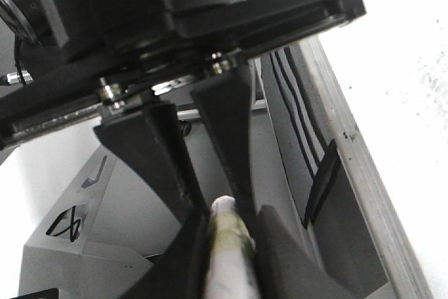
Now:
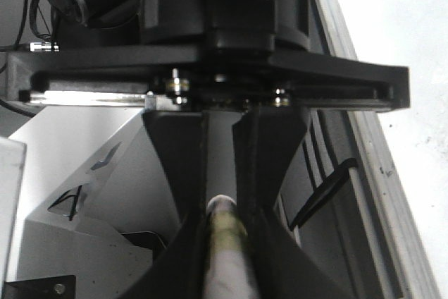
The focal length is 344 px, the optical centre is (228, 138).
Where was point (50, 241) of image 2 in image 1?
[54, 265]
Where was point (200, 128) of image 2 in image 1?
moved
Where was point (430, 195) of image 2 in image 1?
[395, 150]
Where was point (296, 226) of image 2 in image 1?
[310, 223]
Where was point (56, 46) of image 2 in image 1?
[25, 74]
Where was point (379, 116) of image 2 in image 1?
[338, 79]
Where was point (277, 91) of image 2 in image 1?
moved
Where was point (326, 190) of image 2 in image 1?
[326, 178]
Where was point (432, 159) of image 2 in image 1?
[392, 113]
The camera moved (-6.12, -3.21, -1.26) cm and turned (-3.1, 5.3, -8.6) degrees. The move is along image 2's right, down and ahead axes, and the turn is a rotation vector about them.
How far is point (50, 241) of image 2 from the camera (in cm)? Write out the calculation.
Match in image 1: (54, 265)
Lens distortion: small
With the camera's turn undone = (54, 265) rotated by (3.1, -5.3, 8.6) degrees = (-1, 220)
Disparity in x = -1 - 50 = -51 px
Pixels from centre = -1 - 228 = -229 px
Depth = (focal length * move right - pixels from centre * move ahead) / disparity = (344 * (-6.12) - (-229) * (-1.26)) / (-51) = (-2105.28 - 288.54) / (-51) = -2393.82 / (-51) = 46.9 cm
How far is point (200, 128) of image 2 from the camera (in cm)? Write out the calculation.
Match in image 1: it moved, so can't triangulate
Estimated depth ≈ 12.2 cm
